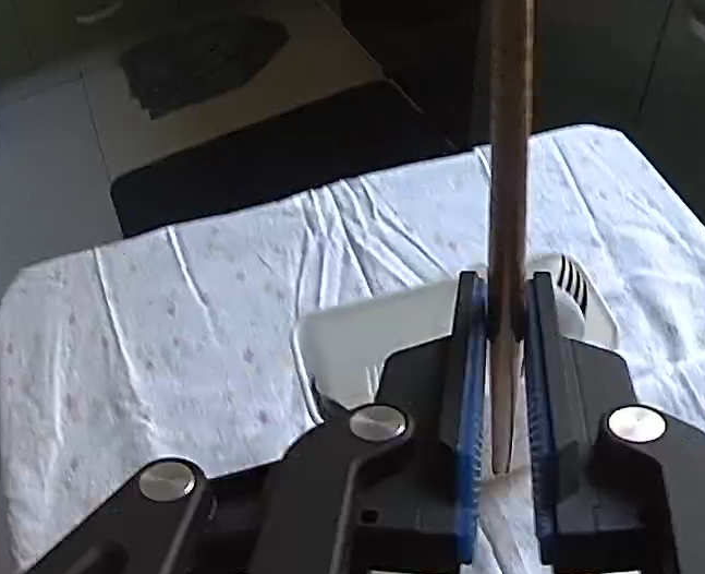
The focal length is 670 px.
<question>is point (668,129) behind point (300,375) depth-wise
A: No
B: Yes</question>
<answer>B</answer>
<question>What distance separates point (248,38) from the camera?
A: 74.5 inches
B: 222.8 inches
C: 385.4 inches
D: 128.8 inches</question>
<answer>A</answer>
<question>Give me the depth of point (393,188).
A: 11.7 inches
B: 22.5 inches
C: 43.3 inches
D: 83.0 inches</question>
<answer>B</answer>
